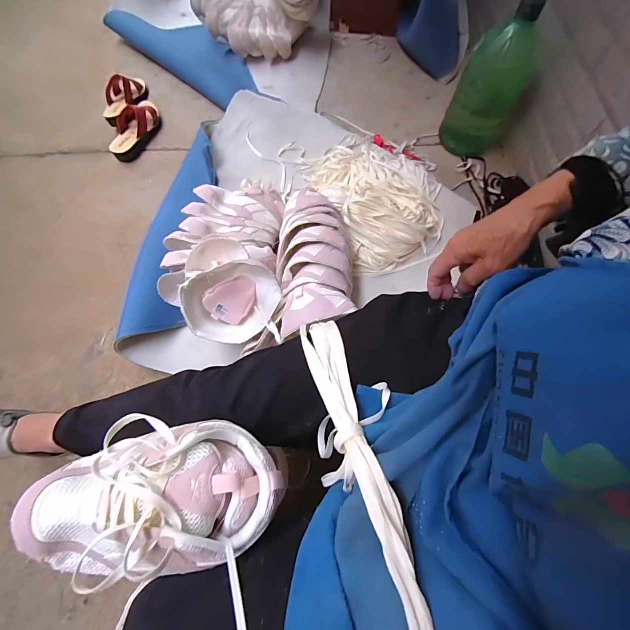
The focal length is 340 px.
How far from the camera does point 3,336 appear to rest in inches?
31.33

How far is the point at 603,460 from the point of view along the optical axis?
0.172 meters

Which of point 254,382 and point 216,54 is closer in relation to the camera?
point 254,382

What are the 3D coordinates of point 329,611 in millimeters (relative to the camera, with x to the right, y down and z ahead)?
(11, 223, 253)

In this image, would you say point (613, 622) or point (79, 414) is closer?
point (613, 622)

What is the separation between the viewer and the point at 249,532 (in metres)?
0.292

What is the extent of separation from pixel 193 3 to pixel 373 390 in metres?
1.474

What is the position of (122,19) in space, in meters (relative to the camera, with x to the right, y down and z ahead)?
(-0.701, -1.077, 1.226)

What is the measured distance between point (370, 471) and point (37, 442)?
597 mm

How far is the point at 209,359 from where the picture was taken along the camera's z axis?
2.484ft

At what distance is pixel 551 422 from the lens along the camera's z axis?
0.201 meters

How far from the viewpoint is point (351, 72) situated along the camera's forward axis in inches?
47.80

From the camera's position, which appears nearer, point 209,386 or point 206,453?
point 206,453

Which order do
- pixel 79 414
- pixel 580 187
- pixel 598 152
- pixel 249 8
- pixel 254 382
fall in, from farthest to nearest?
1. pixel 249 8
2. pixel 79 414
3. pixel 254 382
4. pixel 580 187
5. pixel 598 152

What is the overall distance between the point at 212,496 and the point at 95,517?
101 mm

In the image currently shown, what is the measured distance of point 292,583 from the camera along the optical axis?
26.6 cm

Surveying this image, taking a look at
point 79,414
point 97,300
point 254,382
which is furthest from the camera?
point 97,300

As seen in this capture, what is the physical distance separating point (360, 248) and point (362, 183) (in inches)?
7.32

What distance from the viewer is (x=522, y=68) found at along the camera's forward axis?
0.821 metres

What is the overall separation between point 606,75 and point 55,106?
1670 mm

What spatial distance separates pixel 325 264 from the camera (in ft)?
2.199

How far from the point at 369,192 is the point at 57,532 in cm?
84.5

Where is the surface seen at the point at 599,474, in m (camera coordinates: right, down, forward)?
(0.148, 0.083, 0.175)
